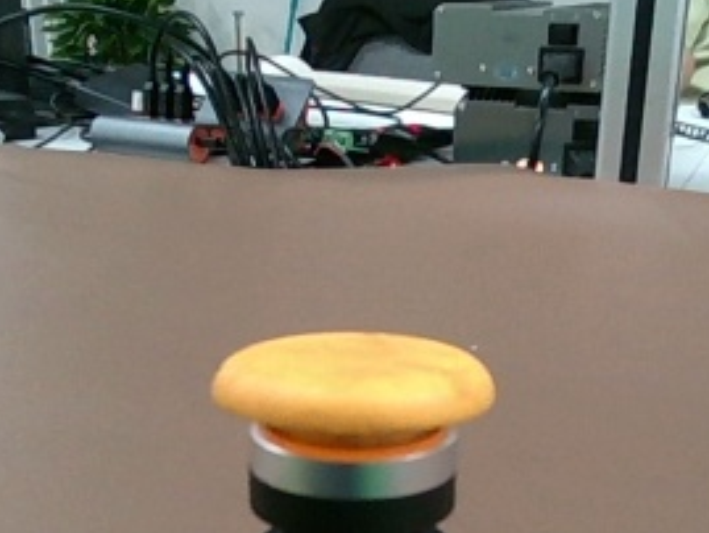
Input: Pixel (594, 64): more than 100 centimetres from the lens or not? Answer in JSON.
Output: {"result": false}
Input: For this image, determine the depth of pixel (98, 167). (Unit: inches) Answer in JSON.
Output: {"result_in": 28.4}
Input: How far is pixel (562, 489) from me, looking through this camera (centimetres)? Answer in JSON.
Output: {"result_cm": 26.6}
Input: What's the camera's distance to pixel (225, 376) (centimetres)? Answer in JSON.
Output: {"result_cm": 13.2}
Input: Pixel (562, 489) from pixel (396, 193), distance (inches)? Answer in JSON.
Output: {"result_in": 15.3}
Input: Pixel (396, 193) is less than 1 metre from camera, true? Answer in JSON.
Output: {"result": true}
